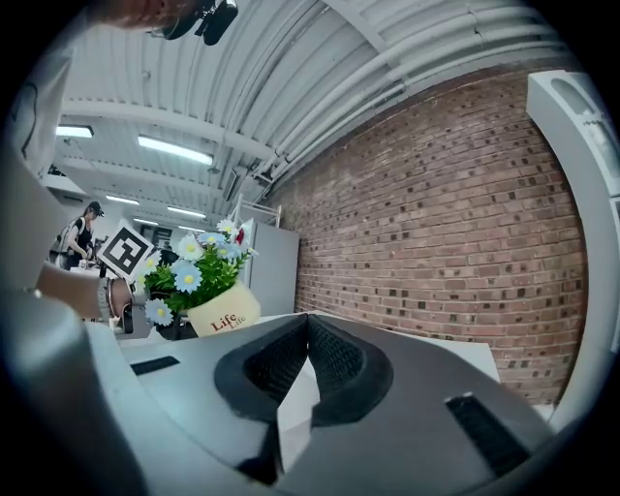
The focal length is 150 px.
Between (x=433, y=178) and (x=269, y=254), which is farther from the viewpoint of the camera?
(x=269, y=254)

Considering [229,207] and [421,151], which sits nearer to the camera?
[421,151]

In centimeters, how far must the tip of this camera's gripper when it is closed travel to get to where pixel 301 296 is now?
146.5

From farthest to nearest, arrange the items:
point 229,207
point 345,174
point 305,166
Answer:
point 229,207 > point 305,166 > point 345,174

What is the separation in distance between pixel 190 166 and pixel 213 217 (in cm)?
224.9

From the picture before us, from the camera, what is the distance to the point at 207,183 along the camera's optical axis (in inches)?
110.86

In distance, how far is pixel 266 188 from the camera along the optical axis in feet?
7.957

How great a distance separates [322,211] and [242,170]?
1762 mm

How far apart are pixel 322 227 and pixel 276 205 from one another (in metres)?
1.258

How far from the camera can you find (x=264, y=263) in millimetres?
1294

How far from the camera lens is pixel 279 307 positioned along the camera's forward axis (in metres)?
1.353

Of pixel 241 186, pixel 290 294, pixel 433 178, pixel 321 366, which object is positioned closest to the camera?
pixel 321 366

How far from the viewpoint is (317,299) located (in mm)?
1313

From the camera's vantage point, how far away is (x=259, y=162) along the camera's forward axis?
220.2 centimetres

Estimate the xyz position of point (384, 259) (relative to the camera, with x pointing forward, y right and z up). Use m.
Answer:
(0.896, 0.487, -0.084)

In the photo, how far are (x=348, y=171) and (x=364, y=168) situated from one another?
0.176m

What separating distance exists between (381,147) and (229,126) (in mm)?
1806

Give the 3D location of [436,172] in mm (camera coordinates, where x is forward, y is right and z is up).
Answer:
(666, 766, 444)

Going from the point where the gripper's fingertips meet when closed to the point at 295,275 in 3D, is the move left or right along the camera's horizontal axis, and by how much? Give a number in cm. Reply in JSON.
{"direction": "left", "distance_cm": 13.5}

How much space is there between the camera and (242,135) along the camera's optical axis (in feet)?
5.476

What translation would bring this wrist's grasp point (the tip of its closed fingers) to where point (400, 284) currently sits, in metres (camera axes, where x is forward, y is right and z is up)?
(0.680, 0.555, -0.176)

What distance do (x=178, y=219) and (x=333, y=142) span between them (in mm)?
5435

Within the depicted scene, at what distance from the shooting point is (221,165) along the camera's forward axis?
227.4 cm

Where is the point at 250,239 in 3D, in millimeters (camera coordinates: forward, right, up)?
(1226, -515, 58)

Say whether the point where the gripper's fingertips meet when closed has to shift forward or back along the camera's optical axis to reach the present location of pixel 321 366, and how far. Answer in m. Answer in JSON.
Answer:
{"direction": "back", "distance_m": 0.024}

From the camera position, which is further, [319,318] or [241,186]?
[241,186]

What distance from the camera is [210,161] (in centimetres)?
164.1
